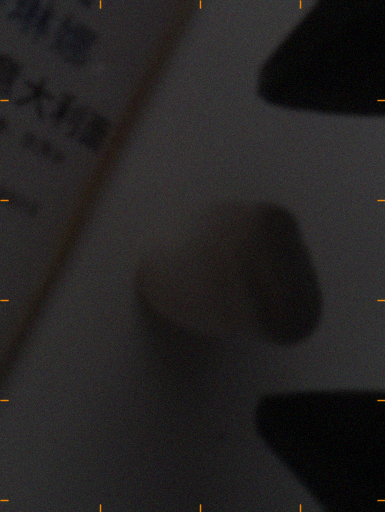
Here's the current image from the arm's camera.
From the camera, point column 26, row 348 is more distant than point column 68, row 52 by 21 mm.
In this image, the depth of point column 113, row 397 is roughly 147 mm.
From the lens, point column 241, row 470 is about 159 mm away.
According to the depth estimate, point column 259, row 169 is 151 mm from the camera.
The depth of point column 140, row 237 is 144 mm.
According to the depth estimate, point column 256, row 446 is 159 mm from the camera.
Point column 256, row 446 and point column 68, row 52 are 82 mm apart.
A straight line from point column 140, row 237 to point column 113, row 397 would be 29 mm long.
